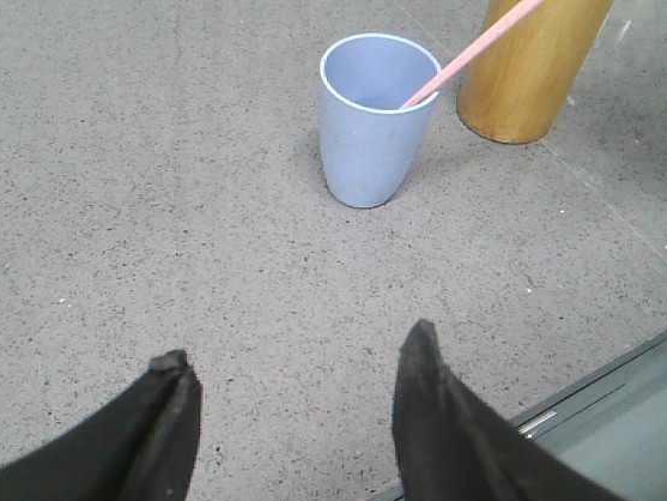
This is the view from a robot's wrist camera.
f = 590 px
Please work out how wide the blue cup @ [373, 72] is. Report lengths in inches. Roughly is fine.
3
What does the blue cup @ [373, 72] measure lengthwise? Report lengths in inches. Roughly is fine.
5
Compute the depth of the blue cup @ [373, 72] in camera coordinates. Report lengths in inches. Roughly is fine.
16
